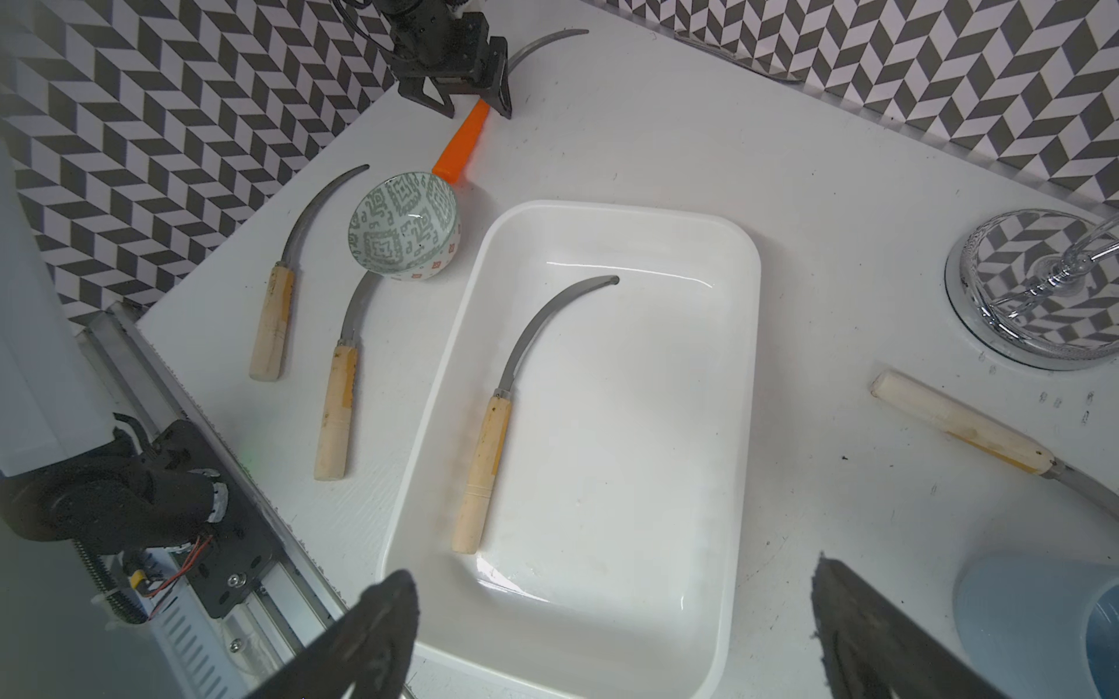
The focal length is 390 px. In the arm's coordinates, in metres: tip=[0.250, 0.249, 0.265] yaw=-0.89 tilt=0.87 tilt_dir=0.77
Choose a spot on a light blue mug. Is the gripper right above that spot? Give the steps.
Light blue mug: pixel (1042, 624)
Going straight down, the gripper lands at: (615, 557)
Gap right in the picture ~ 0.288 m
Gap up in the picture ~ -0.035 m
Picture right, in the arm's axes = (cos(yaw), sin(yaw)) = (cos(-0.89), sin(-0.89)) = (0.629, -0.777)
Picture up, in the arm's axes = (-sin(yaw), cos(yaw)) = (0.777, 0.629)
Move = gap right * picture right + gap up * picture up = 0.288 * (0.629, -0.777) + (-0.035) * (0.777, 0.629) = (0.154, -0.246) m
New position = tip + move = (0.250, 0.249) + (0.154, -0.246) = (0.404, 0.003) m
Distance to move = sqrt(0.154**2 + (-0.246)**2) = 0.290 m
Lined up (within 0.02 m)? 0.290 >= 0.02, so no
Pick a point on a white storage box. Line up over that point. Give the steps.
White storage box: pixel (636, 461)
Going straight down, the gripper lands at: (615, 557)
Gap right in the picture ~ 0.019 m
Gap up in the picture ~ 0.072 m
Picture right, in the arm's axes = (cos(yaw), sin(yaw)) = (cos(-0.89), sin(-0.89)) = (0.629, -0.777)
Picture up, in the arm's axes = (-sin(yaw), cos(yaw)) = (0.777, 0.629)
Move = gap right * picture right + gap up * picture up = 0.019 * (0.629, -0.777) + 0.072 * (0.777, 0.629) = (0.068, 0.031) m
New position = tip + move = (0.250, 0.249) + (0.068, 0.031) = (0.318, 0.280) m
Distance to move = sqrt(0.068**2 + 0.031**2) = 0.075 m
Lined up to begin with (within 0.02 m)? 0.075 >= 0.02, so no
